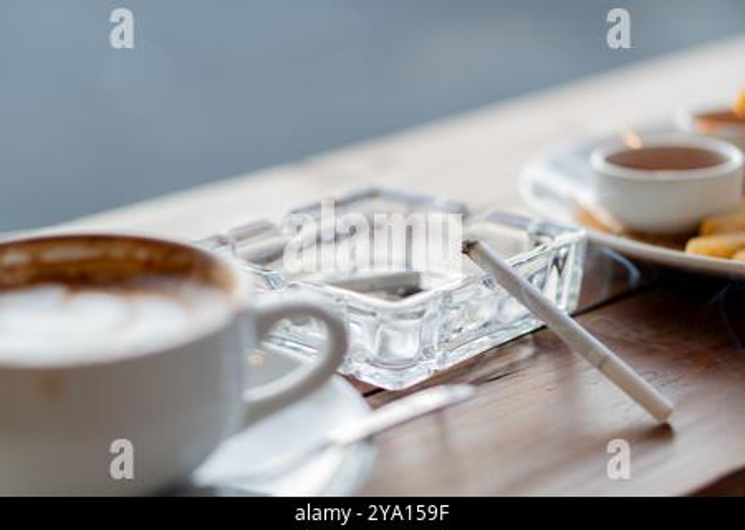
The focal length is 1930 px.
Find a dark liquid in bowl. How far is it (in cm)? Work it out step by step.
Location: (666, 158)
Opposite edges: (608, 159), (725, 159)
Apparent span = 725 - 608 = 117 px
True span ≈ 4.7 cm
Depth = focal length · true span / apparent span = 1930 · 4.7 / 117 = 77.5 cm
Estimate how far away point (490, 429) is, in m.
0.596
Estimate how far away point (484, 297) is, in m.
0.648
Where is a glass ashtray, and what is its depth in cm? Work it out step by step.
Location: (404, 279)
Opposite edges: (202, 242), (580, 282)
Apparent span = √((580 - 202)² + (282 - 242)²) = 380 px
True span ≈ 13.3 cm
Depth = focal length · true span / apparent span = 1930 · 13.3 / 380 = 67.5 cm
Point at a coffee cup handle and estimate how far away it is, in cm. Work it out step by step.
Location: (303, 373)
Opposite edges: (255, 421), (320, 307)
Apparent span = √((320 - 255)² + (421 - 307)²) = 131 px
True span ≈ 3.8 cm
Depth = focal length · true span / apparent span = 1930 · 3.8 / 131 = 56.0 cm
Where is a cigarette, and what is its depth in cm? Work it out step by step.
Location: (570, 332)
Opposite edges: (464, 242), (669, 414)
Apparent span = √((669 - 464)² + (414 - 242)²) = 268 px
True span ≈ 8.6 cm
Depth = focal length · true span / apparent span = 1930 · 8.6 / 268 = 61.9 cm
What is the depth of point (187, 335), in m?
0.521
